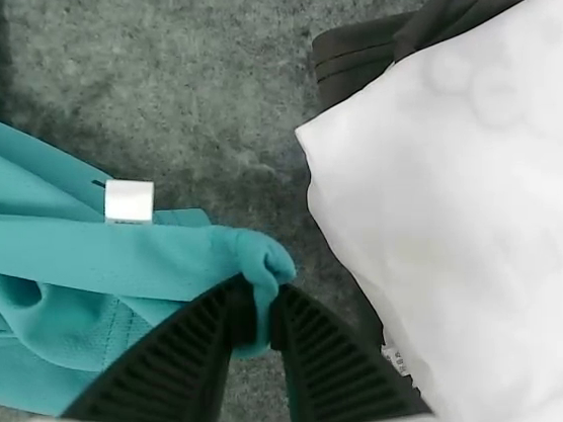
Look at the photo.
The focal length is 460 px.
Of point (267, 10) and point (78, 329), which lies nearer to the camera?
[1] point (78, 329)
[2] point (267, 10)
1

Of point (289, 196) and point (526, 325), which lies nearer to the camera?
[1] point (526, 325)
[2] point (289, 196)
1

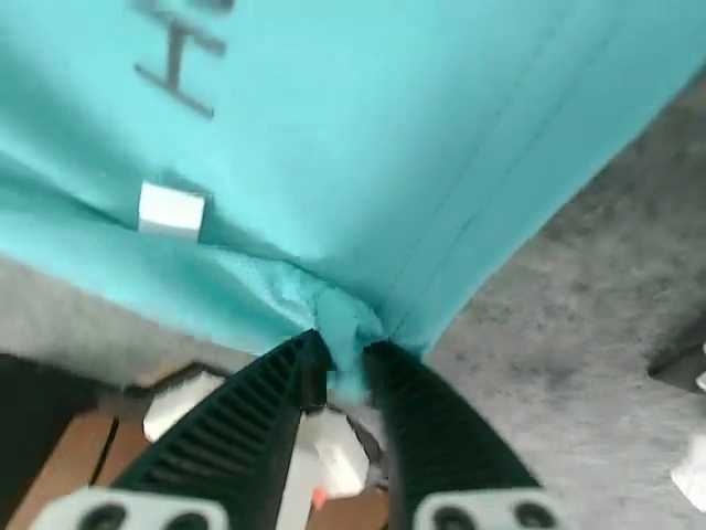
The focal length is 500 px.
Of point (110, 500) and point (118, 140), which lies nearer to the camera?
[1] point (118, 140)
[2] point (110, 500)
2

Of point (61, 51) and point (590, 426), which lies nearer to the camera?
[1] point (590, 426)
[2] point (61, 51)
2

